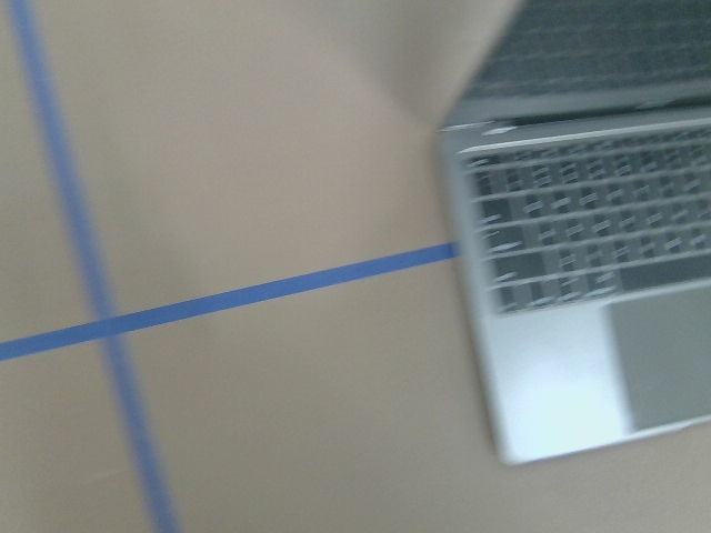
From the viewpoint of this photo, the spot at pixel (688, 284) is 34.3 cm away.
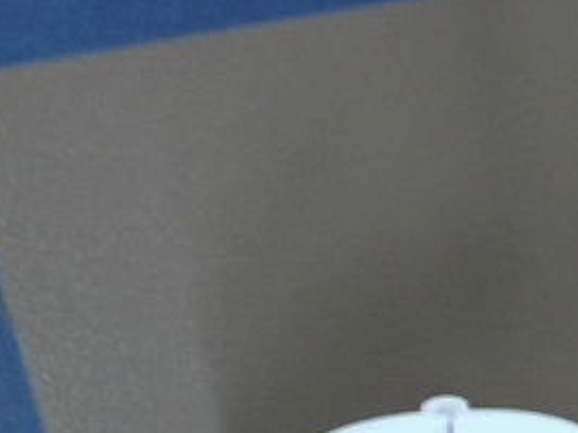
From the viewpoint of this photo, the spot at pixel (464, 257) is 13.6 cm away.
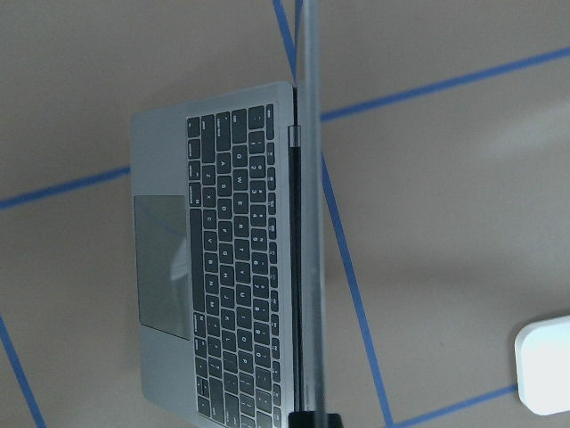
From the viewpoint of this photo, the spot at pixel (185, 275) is 38.3 cm away.
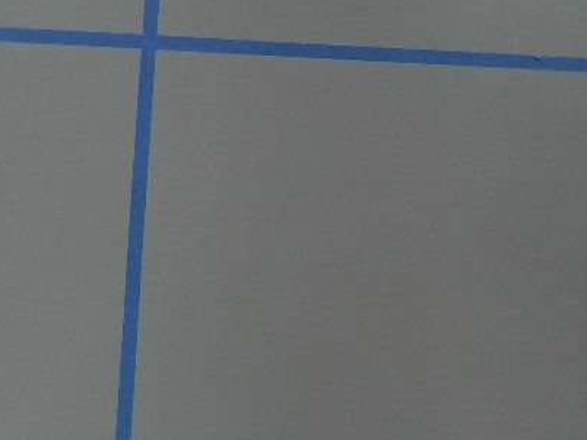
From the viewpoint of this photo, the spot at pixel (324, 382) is 44.9 cm away.
